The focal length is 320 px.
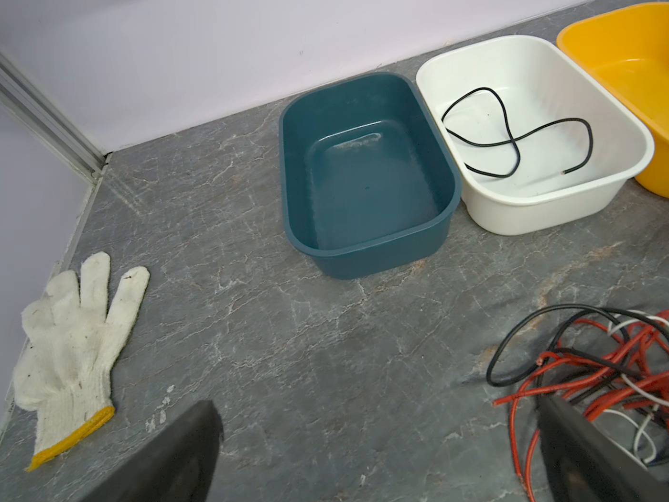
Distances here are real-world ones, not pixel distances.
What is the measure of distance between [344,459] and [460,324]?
0.446ft

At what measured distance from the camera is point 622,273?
0.255 m

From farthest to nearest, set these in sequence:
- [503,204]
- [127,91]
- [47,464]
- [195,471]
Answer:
[127,91], [47,464], [503,204], [195,471]

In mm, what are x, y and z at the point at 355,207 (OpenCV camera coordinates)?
(27, -47, 368)

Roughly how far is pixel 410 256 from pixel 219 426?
0.732ft

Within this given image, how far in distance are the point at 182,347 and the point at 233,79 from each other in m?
0.413

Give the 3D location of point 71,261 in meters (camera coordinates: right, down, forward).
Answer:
(-0.333, 0.011, 0.458)

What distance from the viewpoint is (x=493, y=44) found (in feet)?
1.225

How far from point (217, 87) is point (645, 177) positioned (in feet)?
1.964

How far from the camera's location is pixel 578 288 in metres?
0.259

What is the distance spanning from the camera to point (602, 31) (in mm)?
353

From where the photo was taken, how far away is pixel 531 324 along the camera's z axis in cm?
25.7

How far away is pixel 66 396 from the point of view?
1.110 ft

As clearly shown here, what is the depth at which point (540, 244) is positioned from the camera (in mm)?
289

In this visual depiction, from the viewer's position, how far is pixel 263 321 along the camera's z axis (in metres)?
0.330

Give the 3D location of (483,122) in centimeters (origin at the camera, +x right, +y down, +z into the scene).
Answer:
(19.2, -15.4, 38.8)

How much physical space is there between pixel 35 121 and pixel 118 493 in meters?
0.654

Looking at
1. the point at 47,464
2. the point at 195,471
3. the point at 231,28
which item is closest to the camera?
the point at 195,471

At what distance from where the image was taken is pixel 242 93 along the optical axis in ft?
1.864

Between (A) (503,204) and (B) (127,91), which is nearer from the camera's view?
(A) (503,204)

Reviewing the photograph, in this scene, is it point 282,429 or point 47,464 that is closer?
point 282,429

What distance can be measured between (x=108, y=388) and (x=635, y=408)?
43.8cm

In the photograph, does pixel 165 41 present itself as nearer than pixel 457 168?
No
